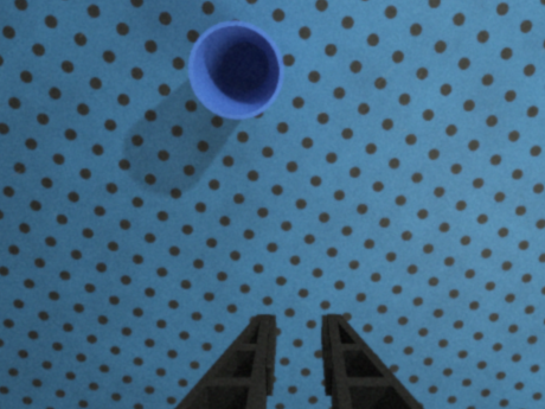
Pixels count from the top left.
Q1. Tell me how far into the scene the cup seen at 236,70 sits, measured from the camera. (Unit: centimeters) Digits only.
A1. 39.8

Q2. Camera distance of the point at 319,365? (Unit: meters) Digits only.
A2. 0.496

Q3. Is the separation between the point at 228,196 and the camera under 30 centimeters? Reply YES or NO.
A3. NO

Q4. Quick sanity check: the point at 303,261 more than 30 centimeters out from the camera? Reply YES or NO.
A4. YES

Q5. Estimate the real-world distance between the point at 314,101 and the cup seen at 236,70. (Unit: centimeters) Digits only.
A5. 7.2

